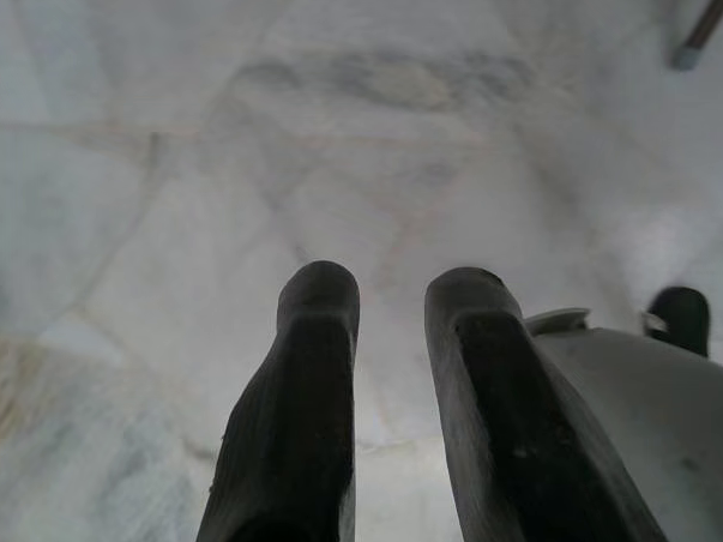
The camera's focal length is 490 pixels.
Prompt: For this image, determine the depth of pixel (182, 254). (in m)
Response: 0.669m

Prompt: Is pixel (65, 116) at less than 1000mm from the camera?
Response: yep

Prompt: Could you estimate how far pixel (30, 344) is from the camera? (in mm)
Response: 704mm

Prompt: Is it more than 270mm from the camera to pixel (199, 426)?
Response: yep

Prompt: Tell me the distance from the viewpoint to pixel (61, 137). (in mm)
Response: 707mm

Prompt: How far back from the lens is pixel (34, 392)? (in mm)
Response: 707mm

